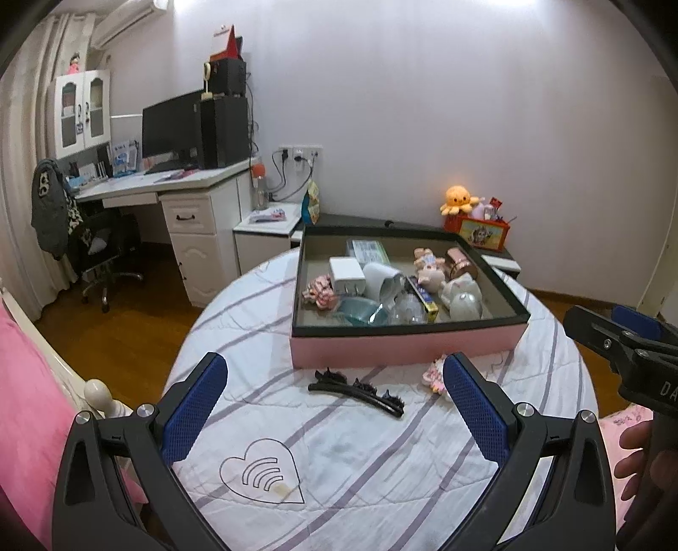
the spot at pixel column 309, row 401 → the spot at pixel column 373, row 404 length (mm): 60
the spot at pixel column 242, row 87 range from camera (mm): 1038
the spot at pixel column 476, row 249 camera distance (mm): 1215
